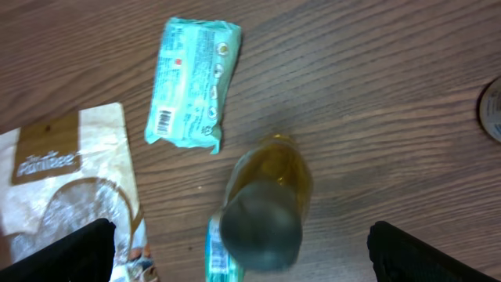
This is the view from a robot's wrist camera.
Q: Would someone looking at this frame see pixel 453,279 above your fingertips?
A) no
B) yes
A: A
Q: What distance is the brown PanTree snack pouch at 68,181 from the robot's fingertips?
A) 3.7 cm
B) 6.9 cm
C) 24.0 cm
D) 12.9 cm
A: C
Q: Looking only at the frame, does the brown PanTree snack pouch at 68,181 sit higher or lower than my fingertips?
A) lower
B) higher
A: B
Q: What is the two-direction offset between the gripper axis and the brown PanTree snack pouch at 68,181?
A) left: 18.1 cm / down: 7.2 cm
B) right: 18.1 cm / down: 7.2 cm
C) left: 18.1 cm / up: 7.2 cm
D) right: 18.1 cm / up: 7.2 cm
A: A
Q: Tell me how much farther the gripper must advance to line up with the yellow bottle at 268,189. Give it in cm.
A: 1.0 cm.
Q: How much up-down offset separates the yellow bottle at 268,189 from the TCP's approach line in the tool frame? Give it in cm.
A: Up: 1.3 cm.
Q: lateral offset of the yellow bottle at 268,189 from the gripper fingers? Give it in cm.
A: Right: 0.8 cm.
